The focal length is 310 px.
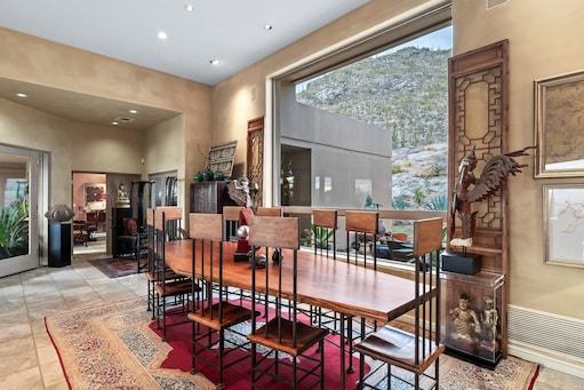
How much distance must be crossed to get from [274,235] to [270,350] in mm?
1381

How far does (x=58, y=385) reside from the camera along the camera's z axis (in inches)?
90.2

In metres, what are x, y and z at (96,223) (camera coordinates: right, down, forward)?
(-6.90, 1.00, 10.87)

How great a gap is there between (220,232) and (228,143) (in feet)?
13.8

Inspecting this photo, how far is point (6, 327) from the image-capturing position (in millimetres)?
3311

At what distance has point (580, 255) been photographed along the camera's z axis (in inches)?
99.0

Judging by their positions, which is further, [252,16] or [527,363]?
[252,16]

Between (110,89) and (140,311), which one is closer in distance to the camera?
(140,311)

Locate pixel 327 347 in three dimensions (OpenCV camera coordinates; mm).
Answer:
(318, 1396, 2928)

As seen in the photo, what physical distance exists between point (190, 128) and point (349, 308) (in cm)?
558

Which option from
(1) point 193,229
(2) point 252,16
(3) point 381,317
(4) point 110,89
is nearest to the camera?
(3) point 381,317

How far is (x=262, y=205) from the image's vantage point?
17.9 ft

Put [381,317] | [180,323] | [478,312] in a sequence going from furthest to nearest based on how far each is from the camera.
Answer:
[180,323] → [478,312] → [381,317]

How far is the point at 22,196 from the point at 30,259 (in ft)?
4.02

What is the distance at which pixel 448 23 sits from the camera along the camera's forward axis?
345 centimetres

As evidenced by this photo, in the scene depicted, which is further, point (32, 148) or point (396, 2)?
point (32, 148)

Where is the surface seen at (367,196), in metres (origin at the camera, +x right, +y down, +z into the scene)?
(1.01, 0.01, 4.30)

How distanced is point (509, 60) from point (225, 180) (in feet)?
14.2

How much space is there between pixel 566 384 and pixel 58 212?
7612 mm

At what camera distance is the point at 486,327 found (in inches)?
108

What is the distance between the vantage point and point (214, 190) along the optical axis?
546cm

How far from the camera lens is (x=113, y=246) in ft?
24.2

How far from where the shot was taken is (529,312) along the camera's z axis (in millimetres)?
2740
